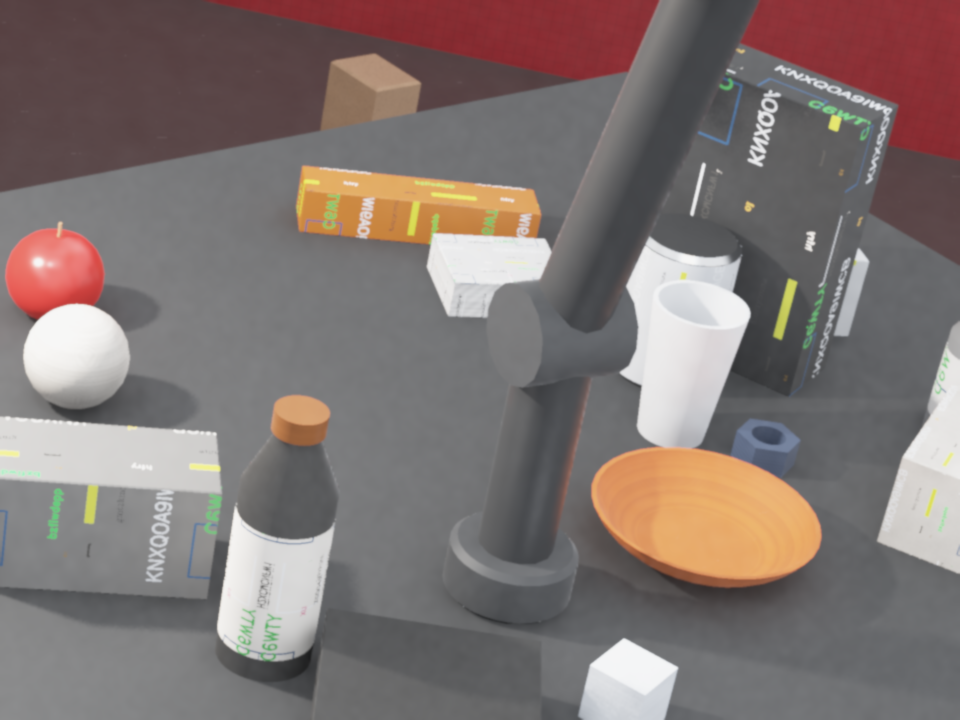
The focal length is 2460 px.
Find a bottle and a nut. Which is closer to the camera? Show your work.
Bottle: pixel (279, 548), depth ≈ 132.9 cm
Nut: pixel (766, 446), depth ≈ 165.8 cm
Compare the depths: 132.9 < 165.8
Closer: bottle
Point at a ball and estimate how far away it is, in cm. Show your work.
Pixel: (76, 356)
Edge pixels: (40, 320), (113, 393)
Size in the image = √((113 - 40)² + (393 - 320)²) = 103 px
True size ≈ 6.6 cm
Depth = focal length × true size / size in the image = 2460 × 6.6 / 103 = 157.6 cm
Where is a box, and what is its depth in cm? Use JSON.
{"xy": [481, 268], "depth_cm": 179.2}
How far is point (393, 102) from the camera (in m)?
3.70
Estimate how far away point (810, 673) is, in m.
1.47
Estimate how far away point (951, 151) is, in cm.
458.2
